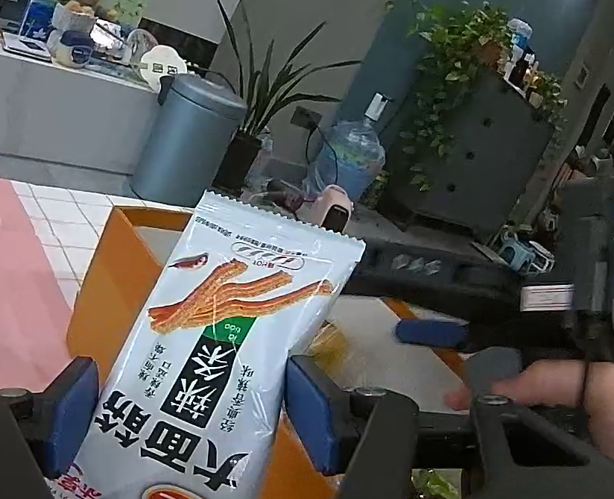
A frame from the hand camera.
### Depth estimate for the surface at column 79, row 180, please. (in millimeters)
Roughly 1520 millimeters.

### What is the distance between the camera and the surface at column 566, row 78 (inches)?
Roughly 147.5 inches.

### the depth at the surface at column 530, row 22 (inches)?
Roughly 120.9 inches.

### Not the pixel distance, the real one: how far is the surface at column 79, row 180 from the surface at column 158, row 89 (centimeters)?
Roughly 37.3 centimeters.

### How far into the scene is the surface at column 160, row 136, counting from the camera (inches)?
Roughly 62.1 inches.

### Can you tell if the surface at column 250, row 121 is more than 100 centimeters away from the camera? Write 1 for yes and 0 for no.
1

